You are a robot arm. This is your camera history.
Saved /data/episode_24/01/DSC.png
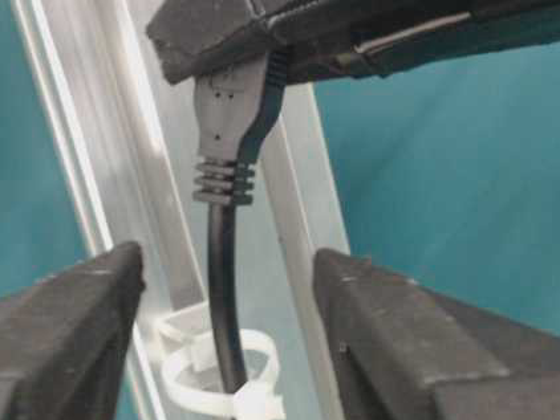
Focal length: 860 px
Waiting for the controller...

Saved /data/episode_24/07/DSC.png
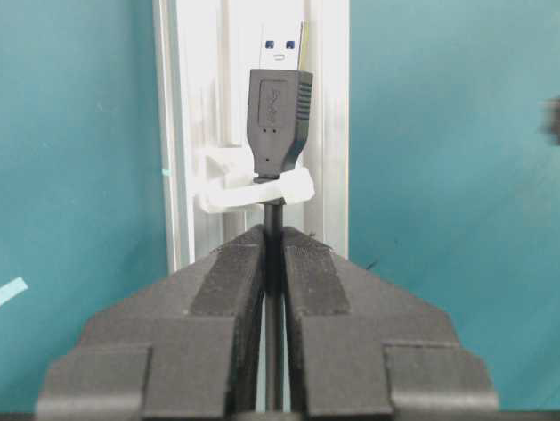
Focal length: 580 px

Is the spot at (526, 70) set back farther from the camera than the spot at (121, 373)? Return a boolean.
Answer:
true
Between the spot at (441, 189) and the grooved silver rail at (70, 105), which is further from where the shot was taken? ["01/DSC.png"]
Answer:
The spot at (441, 189) is deeper.
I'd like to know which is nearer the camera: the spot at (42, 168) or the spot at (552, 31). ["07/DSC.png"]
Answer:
Closer: the spot at (42, 168)
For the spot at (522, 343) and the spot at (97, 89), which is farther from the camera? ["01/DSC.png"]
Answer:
The spot at (97, 89).
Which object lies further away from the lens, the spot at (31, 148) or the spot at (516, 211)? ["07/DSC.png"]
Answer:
That's the spot at (516, 211).
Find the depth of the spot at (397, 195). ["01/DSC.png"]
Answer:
256 mm from the camera.
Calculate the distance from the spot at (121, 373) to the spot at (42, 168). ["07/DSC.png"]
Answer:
It comes to 131 mm.
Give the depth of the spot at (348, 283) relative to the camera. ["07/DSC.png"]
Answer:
The camera is 103 mm from the spot at (348, 283).
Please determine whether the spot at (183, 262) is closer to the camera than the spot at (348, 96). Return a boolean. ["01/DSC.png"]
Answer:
true
